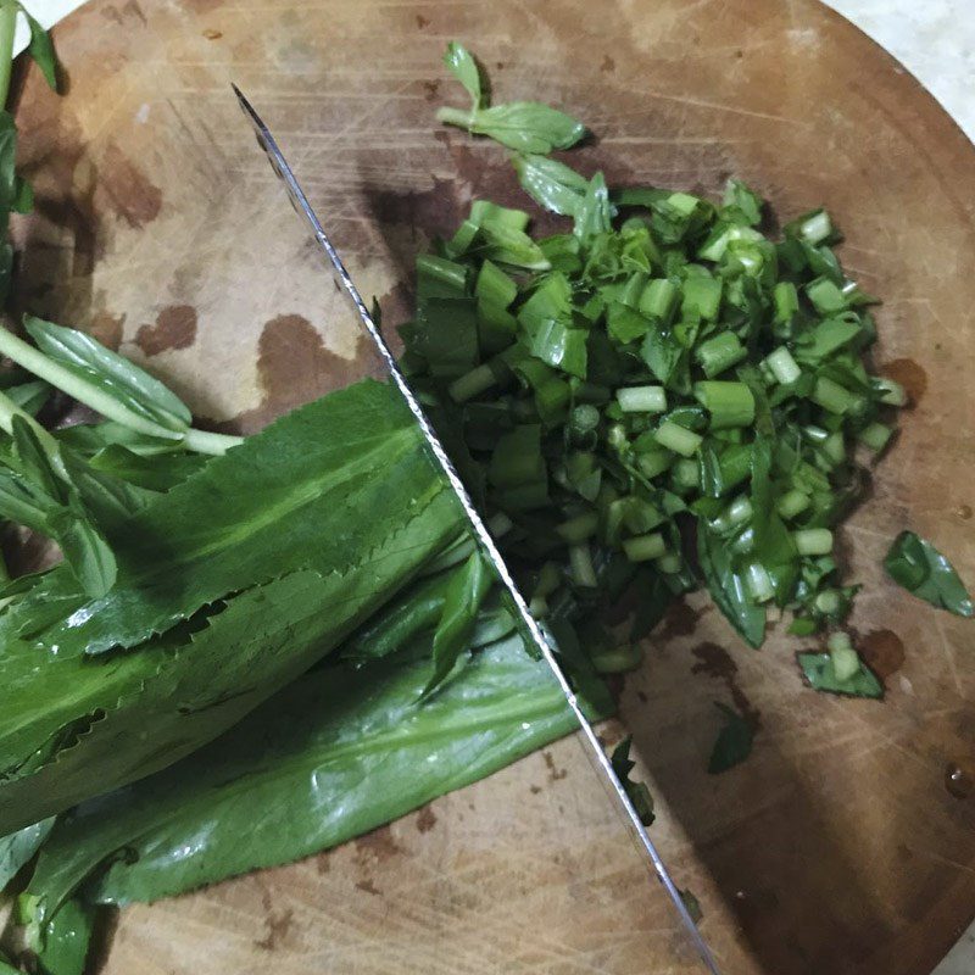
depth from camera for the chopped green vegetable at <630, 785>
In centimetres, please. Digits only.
27.9
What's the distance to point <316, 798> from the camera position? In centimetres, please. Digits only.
28.3
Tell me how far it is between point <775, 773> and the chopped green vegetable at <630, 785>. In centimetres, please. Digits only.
3.3
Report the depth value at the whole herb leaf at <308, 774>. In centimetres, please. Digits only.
28.4
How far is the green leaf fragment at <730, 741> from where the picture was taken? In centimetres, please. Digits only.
28.6
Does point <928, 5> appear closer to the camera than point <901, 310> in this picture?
no
